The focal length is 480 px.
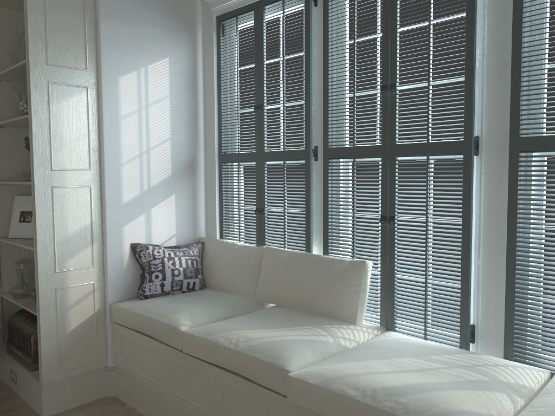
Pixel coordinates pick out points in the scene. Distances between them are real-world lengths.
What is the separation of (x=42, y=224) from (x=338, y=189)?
173 cm

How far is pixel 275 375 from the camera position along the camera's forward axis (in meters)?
2.05

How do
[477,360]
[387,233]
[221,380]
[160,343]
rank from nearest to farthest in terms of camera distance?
[477,360] < [221,380] < [387,233] < [160,343]

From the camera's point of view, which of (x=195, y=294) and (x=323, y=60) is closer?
(x=323, y=60)

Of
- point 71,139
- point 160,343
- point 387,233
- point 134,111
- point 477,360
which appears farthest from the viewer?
point 134,111

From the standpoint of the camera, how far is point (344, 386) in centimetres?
182

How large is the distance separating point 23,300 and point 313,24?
2.64 meters

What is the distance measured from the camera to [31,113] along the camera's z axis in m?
2.73

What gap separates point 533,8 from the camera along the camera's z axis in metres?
2.02

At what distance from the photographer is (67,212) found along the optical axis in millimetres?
2897

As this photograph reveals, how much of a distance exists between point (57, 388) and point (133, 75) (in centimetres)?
200

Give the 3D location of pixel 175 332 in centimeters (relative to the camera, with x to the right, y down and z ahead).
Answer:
(-55, 67, 257)

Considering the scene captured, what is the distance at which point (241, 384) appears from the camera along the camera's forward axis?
7.31ft

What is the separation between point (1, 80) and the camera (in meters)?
3.44

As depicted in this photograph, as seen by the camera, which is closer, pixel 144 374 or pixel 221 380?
pixel 221 380

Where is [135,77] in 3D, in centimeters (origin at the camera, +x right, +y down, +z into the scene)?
(-93, -85, 314)

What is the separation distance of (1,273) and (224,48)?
2.29 m

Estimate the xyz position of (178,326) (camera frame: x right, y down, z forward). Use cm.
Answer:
(-53, 64, 257)

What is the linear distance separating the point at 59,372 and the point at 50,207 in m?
1.00

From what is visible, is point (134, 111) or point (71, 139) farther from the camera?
point (134, 111)

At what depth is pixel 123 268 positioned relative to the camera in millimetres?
3136

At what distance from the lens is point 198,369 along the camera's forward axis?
2.46m

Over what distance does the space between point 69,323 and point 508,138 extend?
2.63 meters
